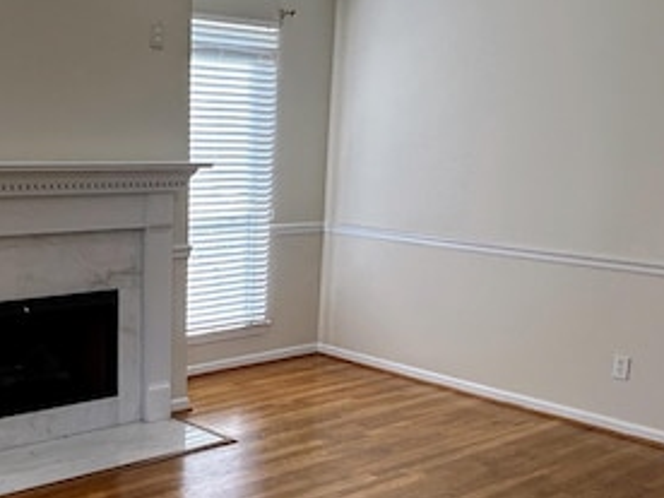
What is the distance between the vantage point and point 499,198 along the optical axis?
541 cm

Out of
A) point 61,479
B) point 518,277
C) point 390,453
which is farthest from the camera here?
point 518,277

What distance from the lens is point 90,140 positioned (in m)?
4.23

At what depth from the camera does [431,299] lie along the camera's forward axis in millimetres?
5758

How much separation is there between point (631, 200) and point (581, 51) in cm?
83

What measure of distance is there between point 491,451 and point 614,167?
1.60 meters

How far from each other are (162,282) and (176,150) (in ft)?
2.27

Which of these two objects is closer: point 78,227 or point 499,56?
point 78,227

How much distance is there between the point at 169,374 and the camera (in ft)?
15.2

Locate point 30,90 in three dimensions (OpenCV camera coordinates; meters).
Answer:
(-1.37, -0.72, 3.98)

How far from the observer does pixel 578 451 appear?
182 inches

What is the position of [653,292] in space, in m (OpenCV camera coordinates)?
(1.59, 0.24, 4.80)

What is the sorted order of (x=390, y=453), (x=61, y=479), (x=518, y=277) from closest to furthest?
(x=61, y=479) < (x=390, y=453) < (x=518, y=277)

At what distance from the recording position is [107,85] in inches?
168

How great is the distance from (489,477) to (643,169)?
177cm

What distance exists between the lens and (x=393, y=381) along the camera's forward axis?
18.9 feet

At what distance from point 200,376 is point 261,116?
5.51ft

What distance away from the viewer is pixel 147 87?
14.6ft

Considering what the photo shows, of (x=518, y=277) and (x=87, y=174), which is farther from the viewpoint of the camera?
(x=518, y=277)

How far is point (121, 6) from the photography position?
4294 millimetres

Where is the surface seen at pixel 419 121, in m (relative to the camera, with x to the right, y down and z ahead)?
(0.51, -0.76, 5.77)

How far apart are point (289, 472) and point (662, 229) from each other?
87.8 inches
